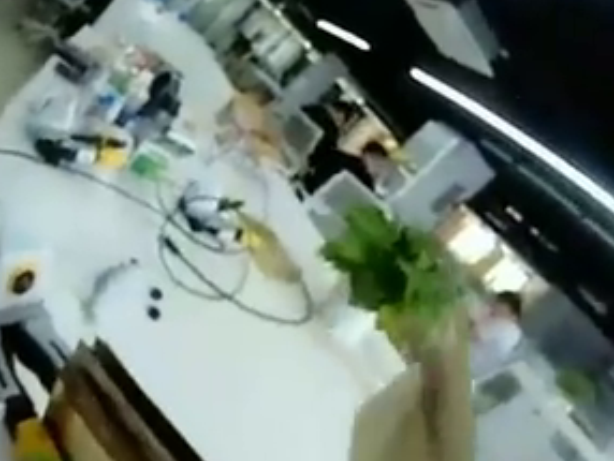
Pick the farther one: the surface at (x=149, y=316) or the surface at (x=140, y=146). surface at (x=140, y=146)
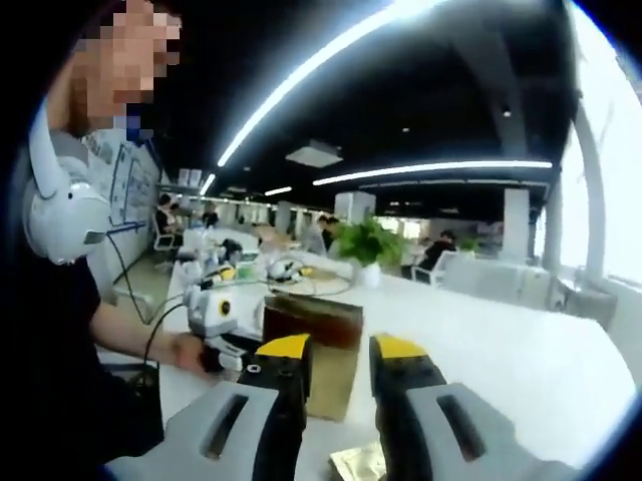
Pick the farther one: the surface at (x=214, y=321) or the surface at (x=414, y=272). surface at (x=414, y=272)
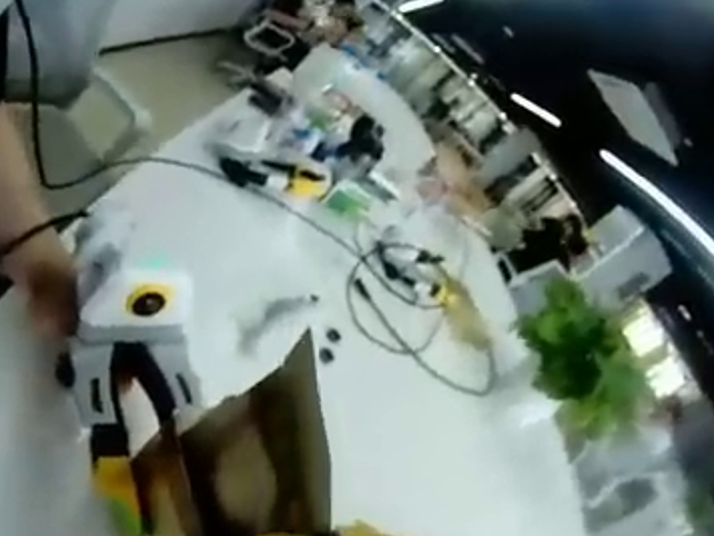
Pick the farther one: the surface at (x=662, y=448) or the surface at (x=660, y=251). surface at (x=660, y=251)
